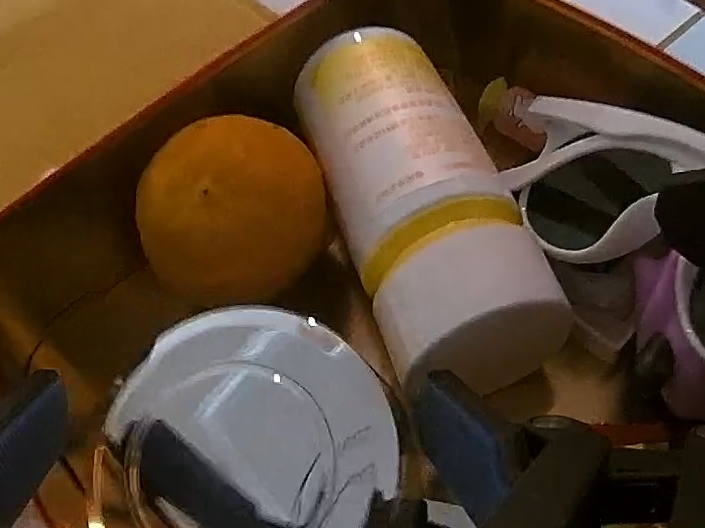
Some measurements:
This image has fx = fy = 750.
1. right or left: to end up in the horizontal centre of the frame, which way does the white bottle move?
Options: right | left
left
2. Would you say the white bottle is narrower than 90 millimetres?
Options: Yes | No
Yes
